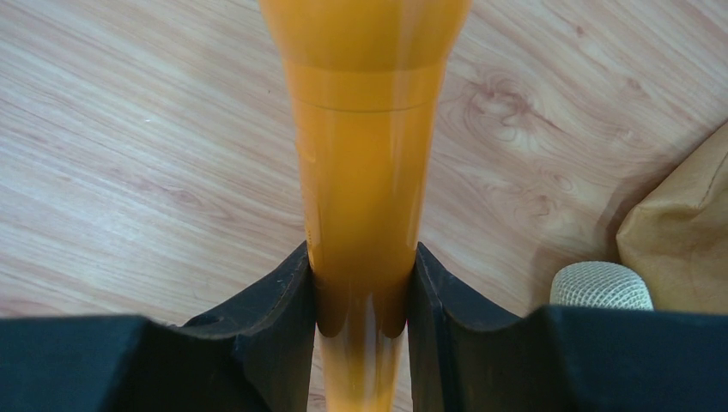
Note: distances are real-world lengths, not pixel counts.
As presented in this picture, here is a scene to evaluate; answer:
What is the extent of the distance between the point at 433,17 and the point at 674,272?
0.593 ft

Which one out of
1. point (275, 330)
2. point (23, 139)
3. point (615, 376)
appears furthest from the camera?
point (23, 139)

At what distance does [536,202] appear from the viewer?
0.651 feet

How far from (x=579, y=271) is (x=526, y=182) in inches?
2.05

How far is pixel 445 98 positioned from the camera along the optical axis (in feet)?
0.594

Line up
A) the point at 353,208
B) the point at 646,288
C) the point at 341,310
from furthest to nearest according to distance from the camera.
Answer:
1. the point at 646,288
2. the point at 341,310
3. the point at 353,208

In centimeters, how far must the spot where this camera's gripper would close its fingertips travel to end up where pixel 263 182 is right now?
5.2

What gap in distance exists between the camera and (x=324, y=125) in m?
0.080

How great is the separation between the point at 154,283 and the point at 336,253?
11.2cm

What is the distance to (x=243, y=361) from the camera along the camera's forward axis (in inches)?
2.03

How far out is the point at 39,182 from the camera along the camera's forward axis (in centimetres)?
15.2

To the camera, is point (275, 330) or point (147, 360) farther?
point (275, 330)

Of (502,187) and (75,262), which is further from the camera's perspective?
(502,187)

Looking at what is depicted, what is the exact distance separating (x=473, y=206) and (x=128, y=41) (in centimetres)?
17.5

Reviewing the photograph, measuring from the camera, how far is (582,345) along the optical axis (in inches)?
1.27

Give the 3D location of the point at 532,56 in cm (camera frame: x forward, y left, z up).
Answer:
(18.7, -8.8, 7.5)

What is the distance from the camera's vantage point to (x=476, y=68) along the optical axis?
0.182 metres

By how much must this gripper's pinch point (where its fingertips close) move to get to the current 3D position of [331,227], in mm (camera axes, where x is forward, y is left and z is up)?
(-54, 1, 12)

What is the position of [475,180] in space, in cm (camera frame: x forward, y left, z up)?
(19.0, -5.9, 1.2)

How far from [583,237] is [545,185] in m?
0.040

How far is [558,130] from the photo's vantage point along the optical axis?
0.195 meters

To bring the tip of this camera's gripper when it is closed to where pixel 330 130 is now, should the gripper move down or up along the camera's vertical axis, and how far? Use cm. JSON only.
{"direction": "up", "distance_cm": 3.4}

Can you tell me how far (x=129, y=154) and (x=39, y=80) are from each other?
0.141 ft

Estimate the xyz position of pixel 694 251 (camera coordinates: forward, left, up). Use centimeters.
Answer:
(17.9, -16.4, -2.4)

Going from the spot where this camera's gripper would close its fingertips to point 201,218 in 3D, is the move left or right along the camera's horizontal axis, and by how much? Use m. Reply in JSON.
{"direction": "left", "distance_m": 0.066}

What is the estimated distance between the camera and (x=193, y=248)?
0.168m
